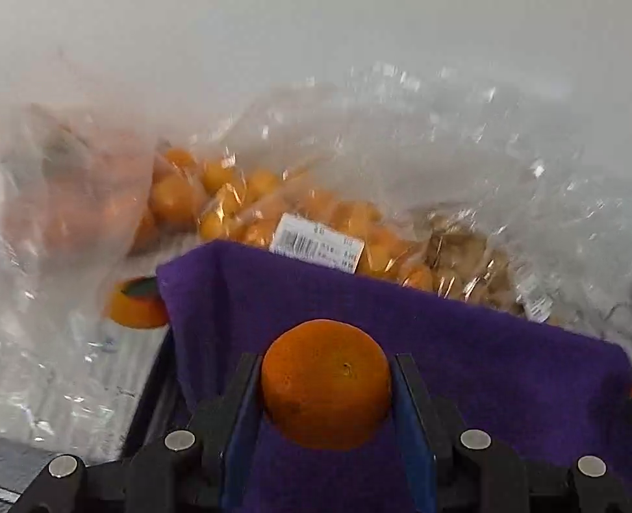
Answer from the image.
**Question:** How much distance separates the camera from the purple cloth at <495, 397>? Give it in cm. Number only.
**Answer:** 22.6

**Question:** Please report the distance between the lens and the spot at pixel <585, 375>. Give it in cm. Number only.
**Answer:** 24.2

**Question:** The loose mandarin at <133, 304> to the purple cloth at <495, 397>, how far? Give it in cm. Number only.
**Answer:** 23.1

**Question:** closer to camera: the loose mandarin at <133, 304> or the round orange mandarin at <325, 383>?
**Answer:** round orange mandarin

**Question:** what is distance of the spot at pixel <241, 76> to the camera
Give it in cm. Number only.
**Answer:** 28.8

